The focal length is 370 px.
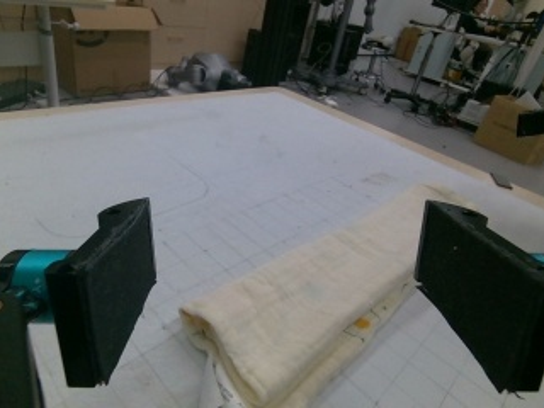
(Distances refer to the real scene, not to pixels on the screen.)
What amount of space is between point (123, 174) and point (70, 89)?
231.8cm

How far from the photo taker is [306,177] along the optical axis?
402 millimetres

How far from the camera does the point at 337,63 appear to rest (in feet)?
12.838

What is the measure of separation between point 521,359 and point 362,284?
174mm

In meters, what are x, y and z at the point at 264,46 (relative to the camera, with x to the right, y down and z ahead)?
(-0.032, -0.622, 1.457)

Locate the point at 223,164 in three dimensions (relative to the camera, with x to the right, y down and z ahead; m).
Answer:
(-0.052, -0.042, 0.389)

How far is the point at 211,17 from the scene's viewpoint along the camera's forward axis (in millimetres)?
3140

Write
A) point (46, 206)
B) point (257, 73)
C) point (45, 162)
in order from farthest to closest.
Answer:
point (257, 73), point (45, 162), point (46, 206)

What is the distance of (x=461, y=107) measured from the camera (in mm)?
3290

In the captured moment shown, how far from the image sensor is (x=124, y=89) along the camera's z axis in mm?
2424

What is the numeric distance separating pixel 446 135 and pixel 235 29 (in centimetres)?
205.6

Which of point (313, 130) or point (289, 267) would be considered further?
point (313, 130)

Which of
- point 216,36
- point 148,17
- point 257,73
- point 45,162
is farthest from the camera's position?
point 216,36

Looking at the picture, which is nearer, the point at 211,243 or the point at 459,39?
the point at 211,243

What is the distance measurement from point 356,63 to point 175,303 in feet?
14.460

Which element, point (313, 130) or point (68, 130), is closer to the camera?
point (68, 130)

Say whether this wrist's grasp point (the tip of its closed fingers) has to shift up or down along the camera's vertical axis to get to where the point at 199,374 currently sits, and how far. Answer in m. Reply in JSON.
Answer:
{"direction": "down", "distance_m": 0.080}

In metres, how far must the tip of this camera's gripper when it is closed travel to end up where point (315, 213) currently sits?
0.231

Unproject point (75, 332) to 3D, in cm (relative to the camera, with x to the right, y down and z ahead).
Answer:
(-3.7, 2.4, 6.6)

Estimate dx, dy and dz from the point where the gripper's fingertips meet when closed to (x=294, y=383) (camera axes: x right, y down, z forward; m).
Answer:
(0.008, 0.082, 0.070)

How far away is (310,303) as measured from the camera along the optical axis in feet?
0.733

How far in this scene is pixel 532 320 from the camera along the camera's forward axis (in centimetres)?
6.8

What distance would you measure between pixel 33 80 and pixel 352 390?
2567 millimetres

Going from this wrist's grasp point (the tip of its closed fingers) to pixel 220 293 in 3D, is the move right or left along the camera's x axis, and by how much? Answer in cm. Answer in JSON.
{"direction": "left", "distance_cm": 3.2}

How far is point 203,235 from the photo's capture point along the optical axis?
281 millimetres

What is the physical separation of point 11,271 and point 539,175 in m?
3.184

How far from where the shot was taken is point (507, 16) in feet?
10.764
